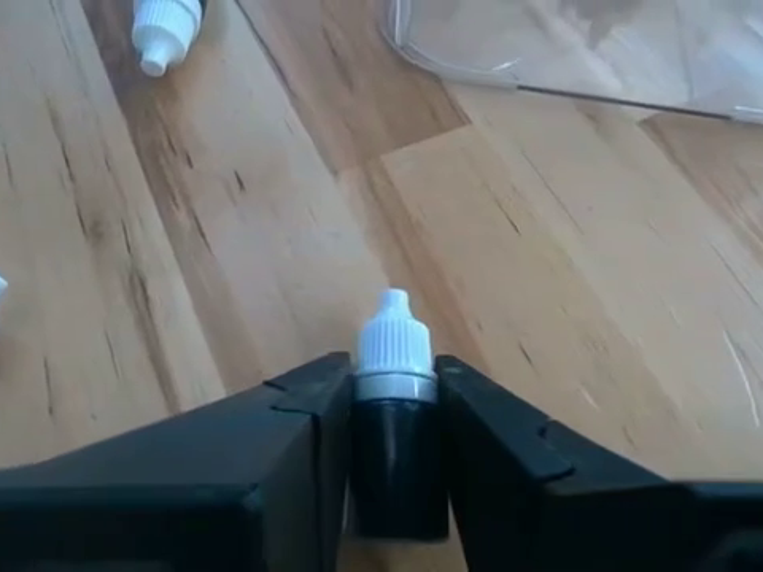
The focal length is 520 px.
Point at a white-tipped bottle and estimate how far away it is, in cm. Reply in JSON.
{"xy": [159, 50], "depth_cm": 13.7}
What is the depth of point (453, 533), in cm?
9.9
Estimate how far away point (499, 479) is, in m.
0.069
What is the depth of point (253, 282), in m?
0.121
